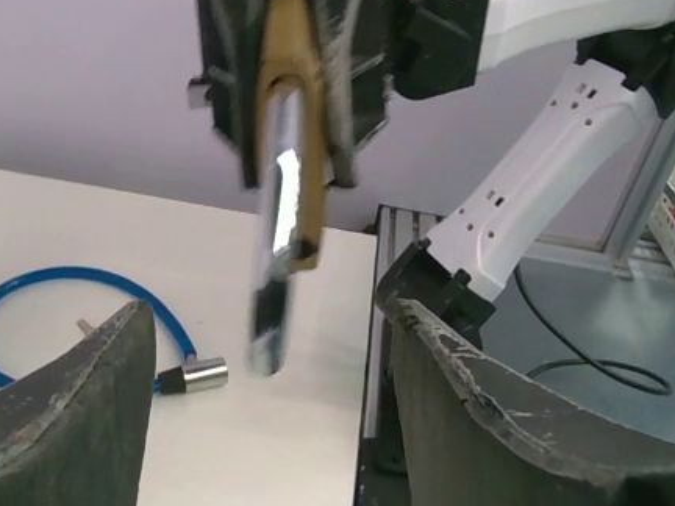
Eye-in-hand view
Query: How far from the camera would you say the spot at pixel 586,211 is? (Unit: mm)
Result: Around 866 mm.
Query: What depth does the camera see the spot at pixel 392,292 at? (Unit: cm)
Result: I'd say 55.8 cm.
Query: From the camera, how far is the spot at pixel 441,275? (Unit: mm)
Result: I'd say 540 mm.
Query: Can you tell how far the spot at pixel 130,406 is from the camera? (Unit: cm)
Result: Its depth is about 11.7 cm.
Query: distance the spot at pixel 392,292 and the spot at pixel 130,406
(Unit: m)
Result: Roughly 0.448 m in a straight line.
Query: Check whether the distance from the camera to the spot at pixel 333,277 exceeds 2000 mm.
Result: no
